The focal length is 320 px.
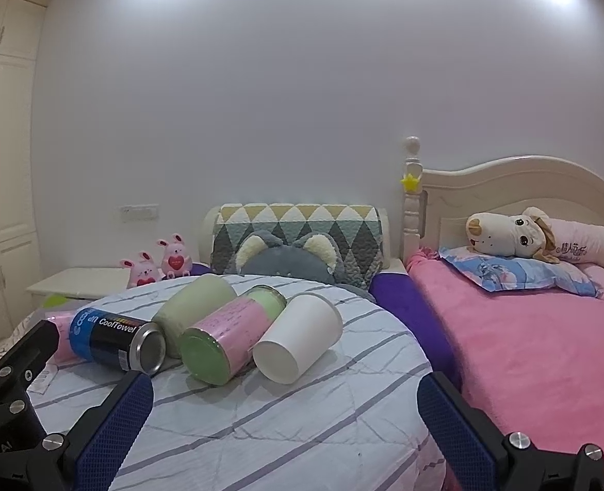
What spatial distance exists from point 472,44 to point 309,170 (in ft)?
3.27

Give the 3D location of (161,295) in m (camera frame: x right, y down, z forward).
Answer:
(-0.244, 0.084, 0.514)

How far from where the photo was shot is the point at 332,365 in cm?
31.6

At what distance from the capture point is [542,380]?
445 mm

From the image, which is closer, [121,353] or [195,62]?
[121,353]

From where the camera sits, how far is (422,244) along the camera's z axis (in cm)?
129.1

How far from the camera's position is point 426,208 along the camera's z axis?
1.26m

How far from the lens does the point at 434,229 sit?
1.27 m

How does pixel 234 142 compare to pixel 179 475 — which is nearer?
pixel 179 475

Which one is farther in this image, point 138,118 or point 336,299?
point 138,118

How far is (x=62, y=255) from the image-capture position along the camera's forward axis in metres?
1.57

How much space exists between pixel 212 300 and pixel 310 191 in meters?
1.02

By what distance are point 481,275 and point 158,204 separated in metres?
1.40

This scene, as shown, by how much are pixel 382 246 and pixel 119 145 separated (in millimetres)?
1340

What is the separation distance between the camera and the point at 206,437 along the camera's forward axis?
0.700 feet

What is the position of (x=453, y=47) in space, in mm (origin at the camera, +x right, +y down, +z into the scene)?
(676, -897, 1099)

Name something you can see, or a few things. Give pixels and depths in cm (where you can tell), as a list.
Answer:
- blue CoolTowel can [118,339]: 26.9 cm
- round table [248,451]: 20.0 cm
- white paper cup [296,339]: 28.5 cm
- pale green cup [193,313]
- pink bed [572,374]
- pink-and-green can [232,339]: 28.4 cm

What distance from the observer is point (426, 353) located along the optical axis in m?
0.62
